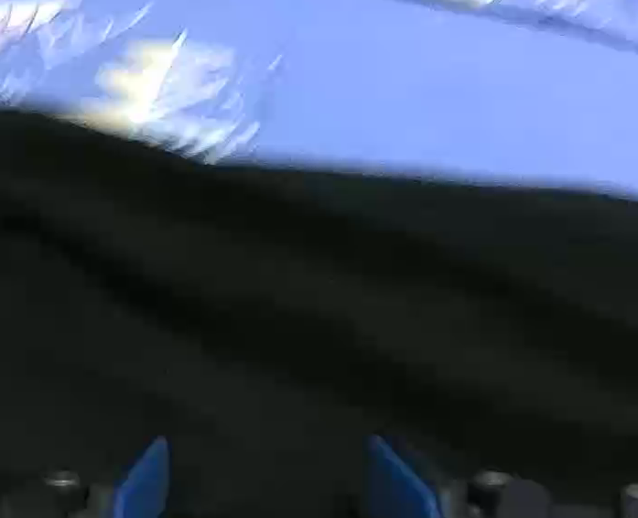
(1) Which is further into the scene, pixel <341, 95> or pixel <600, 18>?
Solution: Pixel <600, 18>.
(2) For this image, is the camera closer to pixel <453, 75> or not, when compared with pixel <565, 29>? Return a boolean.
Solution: True
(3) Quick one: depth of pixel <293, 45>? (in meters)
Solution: About 0.406 m.
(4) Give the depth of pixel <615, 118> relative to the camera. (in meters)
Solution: About 0.385 m.
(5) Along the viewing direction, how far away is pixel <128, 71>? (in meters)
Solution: About 0.364 m.
